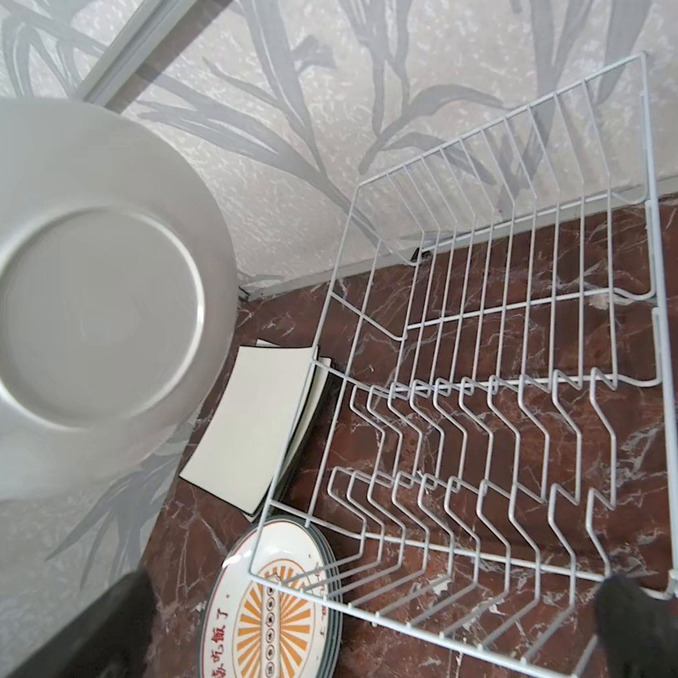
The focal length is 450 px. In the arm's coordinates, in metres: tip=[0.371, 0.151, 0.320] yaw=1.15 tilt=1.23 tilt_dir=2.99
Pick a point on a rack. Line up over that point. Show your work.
Rack: at (492, 323)
Spot straight below the gripper: (652, 673)
Error right in the image ~ -0.050 m
Error up in the image ~ 0.302 m
Image right, in the arm's axes = (cos(yaw), sin(yaw)) = (cos(1.15), sin(1.15)) = (0.408, 0.913)
Image up, in the arm's axes = (-sin(yaw), cos(yaw)) = (-0.913, 0.408)
Move = error right * image right + error up * image up = -0.050 * (0.408, 0.913) + 0.302 * (-0.913, 0.408) = (-0.296, 0.078) m
Goal = tip + move = (0.371, 0.151) + (-0.296, 0.078) = (0.075, 0.229) m
Length of the move = sqrt((-0.296)**2 + 0.078**2) = 0.306 m
Lined up to begin with (within 0.02 m)? 0.306 >= 0.02, so no
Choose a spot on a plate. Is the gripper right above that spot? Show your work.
Plate: at (20, 292)
Spot straight below the gripper: (652, 673)
Error right in the image ~ -0.155 m
Error up in the image ~ 0.129 m
Image right, in the arm's axes = (cos(yaw), sin(yaw)) = (cos(1.15), sin(1.15)) = (0.408, 0.913)
Image up, in the arm's axes = (-sin(yaw), cos(yaw)) = (-0.913, 0.408)
Move = error right * image right + error up * image up = -0.155 * (0.408, 0.913) + 0.129 * (-0.913, 0.408) = (-0.181, -0.089) m
Goal = tip + move = (0.371, 0.151) + (-0.181, -0.089) = (0.190, 0.062) m
Length of the move = sqrt((-0.181)**2 + (-0.089)**2) = 0.202 m
Lined up (within 0.02 m)? 0.202 >= 0.02, so no
